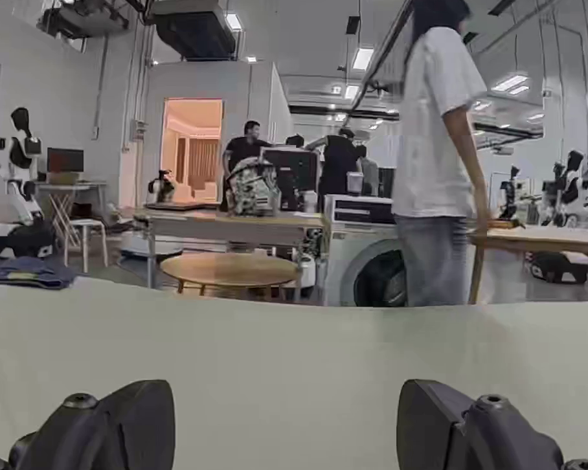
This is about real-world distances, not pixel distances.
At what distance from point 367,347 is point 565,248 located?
1359 mm

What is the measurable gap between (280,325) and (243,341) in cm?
13.5

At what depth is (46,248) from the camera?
10.286 ft

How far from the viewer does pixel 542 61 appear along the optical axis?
5.725 meters

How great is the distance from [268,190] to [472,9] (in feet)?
26.764

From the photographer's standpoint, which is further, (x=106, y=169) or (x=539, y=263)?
(x=106, y=169)

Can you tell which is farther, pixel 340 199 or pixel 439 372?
pixel 340 199

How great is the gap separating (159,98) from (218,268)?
214.29 inches

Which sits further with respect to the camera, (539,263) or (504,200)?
(504,200)

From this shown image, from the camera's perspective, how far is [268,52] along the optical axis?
8.406 m

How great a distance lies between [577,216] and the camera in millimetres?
3503

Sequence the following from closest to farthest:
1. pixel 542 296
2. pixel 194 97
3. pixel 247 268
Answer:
pixel 247 268, pixel 542 296, pixel 194 97

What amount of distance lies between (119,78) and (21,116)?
114.55 inches

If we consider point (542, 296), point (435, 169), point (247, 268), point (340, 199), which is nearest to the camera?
point (435, 169)

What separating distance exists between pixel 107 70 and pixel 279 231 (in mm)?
5592

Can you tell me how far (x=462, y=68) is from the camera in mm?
997

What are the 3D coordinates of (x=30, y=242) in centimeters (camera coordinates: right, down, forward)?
(-249.7, 9.5, 292.9)

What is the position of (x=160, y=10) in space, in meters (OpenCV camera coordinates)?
(-1.950, -3.292, 4.524)

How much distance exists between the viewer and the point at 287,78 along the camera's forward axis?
28.061ft

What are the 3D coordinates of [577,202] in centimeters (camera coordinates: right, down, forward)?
(329.8, -33.4, 347.5)

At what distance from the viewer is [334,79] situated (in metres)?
8.440

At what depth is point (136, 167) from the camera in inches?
238.13

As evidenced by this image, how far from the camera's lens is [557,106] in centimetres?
535.1
